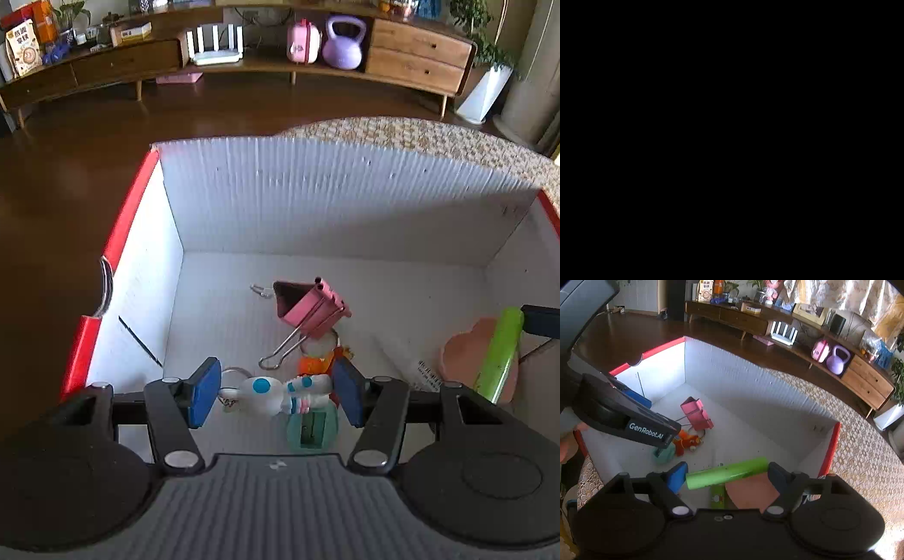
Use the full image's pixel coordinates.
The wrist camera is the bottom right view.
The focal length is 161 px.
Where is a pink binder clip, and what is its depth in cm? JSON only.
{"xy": [698, 416], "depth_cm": 22.9}
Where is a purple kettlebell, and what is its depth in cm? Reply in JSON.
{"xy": [837, 360], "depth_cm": 109.1}
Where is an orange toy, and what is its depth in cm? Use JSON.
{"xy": [686, 443], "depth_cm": 22.9}
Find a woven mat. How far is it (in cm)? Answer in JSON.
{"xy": [861, 452], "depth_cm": 27.9}
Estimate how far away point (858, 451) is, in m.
0.281
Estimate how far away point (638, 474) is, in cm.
19.7
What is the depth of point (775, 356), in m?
1.491
